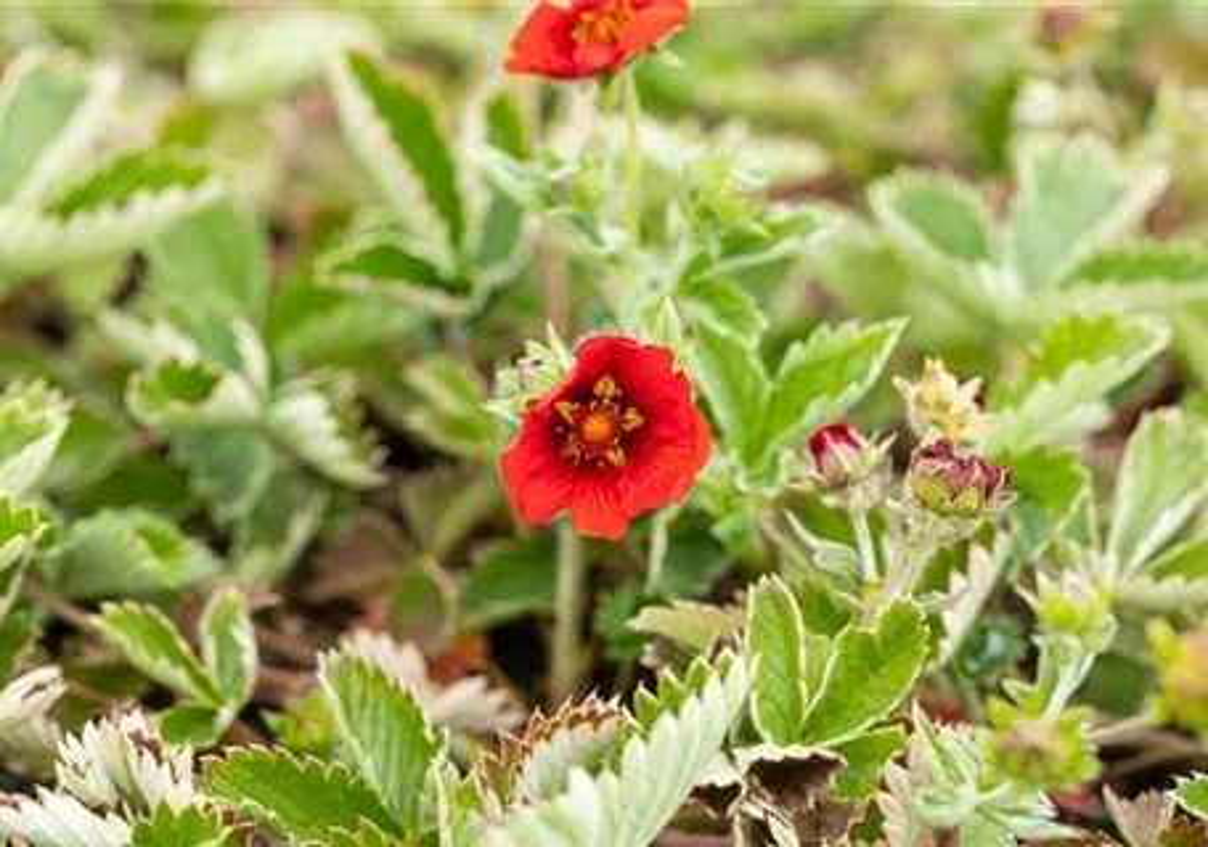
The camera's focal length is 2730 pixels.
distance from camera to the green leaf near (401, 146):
48.4 centimeters
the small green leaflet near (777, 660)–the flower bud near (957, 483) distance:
3.6 centimeters
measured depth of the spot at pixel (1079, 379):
41.5 centimeters
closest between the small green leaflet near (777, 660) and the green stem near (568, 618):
the small green leaflet
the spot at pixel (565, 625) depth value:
44.5 centimeters
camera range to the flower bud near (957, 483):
36.5 centimeters
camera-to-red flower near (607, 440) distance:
38.5 centimeters
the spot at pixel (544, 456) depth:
38.1 centimeters
